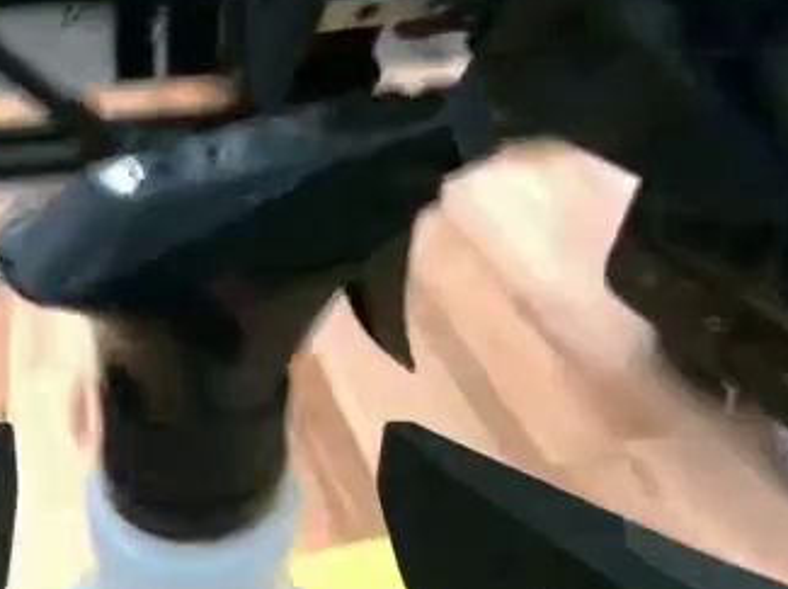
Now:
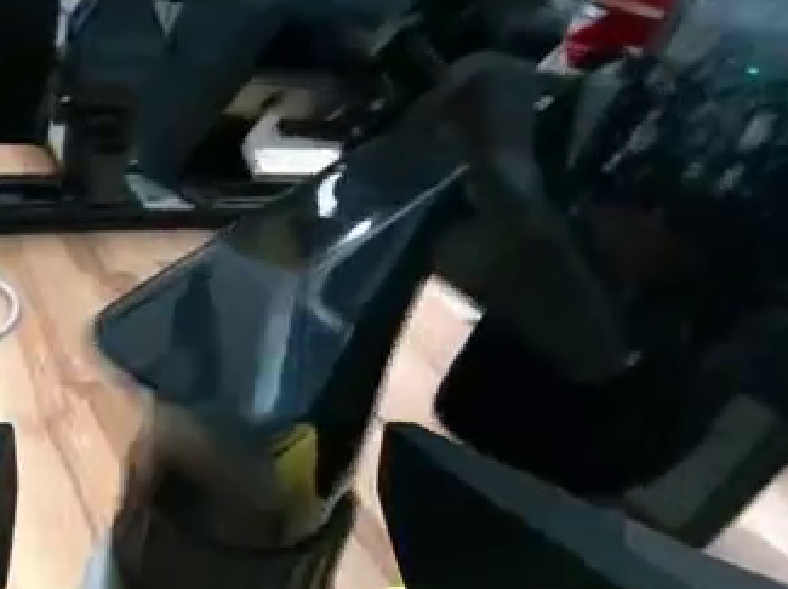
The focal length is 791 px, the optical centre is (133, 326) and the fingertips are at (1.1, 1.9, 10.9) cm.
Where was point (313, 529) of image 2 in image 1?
[263, 401]
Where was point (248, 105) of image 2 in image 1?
[341, 22]
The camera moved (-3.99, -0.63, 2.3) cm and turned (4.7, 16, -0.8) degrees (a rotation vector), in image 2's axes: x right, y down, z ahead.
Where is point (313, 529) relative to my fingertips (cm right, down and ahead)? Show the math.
Same point in image 1: (263, 401)
Lens distortion: small
Corrected for the turn = (263, 401) rotated by (-4.7, -16, 0.8) degrees = (39, 467)
Parallax in x = 39 - 313 = -274 px
Pixels from centre = 39 - 133 = -94 px
Depth = (focal length · move right - pixels from centre · move ahead) / parallax = (791 · (-3.99) - (-94) · 2.3) / (-274) = (-3156.09 - (-216.2)) / (-274) = -2939.89 / (-274) = 10.7 cm
Right of the camera = (x - centre x) · depth / focal length = (313 - 133) · 10.7 / 791 = 2.4 cm
Down from the camera = (y - centre y) · depth / focal length = (529 - 326) · 10.7 / 791 = 2.7 cm
From the fingertips = (right, down, depth) - fingertips = (2.4, 2.7, 10.7) - (1.1, 1.9, 10.9) = (1.3, 0.8, -0.2) cm
Would closing now pinch that exact spot? yes
